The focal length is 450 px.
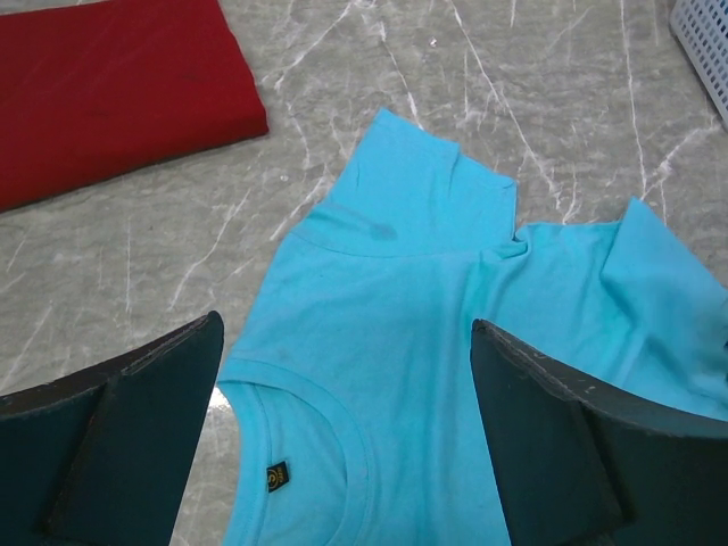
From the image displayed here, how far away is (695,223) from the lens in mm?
456

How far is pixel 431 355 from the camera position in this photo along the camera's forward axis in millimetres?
372

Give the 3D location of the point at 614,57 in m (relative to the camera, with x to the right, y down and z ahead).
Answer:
(0.309, -0.267, 0.538)

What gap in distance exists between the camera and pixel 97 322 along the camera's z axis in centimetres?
35.7

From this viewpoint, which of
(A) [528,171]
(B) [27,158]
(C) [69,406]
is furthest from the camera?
(A) [528,171]

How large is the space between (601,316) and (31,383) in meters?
0.48

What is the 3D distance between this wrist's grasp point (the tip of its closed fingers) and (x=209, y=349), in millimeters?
43

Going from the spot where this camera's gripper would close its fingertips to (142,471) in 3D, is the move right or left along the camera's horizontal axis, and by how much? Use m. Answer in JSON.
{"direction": "left", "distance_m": 0.043}

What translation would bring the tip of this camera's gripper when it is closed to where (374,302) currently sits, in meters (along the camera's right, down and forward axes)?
(0.017, 0.005, 0.236)

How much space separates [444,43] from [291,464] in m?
0.48

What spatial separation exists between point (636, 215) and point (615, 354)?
0.14 metres

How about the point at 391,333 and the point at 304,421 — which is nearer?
the point at 304,421

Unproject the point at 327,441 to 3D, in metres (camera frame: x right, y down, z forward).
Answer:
(-0.027, 0.127, 0.339)

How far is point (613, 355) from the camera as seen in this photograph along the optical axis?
0.39m

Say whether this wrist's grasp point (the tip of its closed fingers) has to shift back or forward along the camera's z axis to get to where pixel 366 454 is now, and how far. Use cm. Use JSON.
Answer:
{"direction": "forward", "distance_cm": 18.9}

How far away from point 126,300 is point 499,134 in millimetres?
397

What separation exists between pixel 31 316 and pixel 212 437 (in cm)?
17.7

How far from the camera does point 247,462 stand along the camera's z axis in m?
0.33

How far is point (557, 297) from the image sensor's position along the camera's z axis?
40.6cm

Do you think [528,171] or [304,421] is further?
[528,171]

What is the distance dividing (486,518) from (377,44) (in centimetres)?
48.4

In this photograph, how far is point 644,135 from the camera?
1.623 feet

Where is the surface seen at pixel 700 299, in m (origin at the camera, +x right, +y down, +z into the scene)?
(0.321, 0.023, 0.418)

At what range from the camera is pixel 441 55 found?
510mm

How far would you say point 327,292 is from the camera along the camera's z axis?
38.4 centimetres

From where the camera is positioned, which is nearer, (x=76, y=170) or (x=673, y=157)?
(x=76, y=170)

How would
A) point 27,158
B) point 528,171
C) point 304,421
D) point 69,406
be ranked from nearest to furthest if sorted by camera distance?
point 69,406, point 304,421, point 27,158, point 528,171
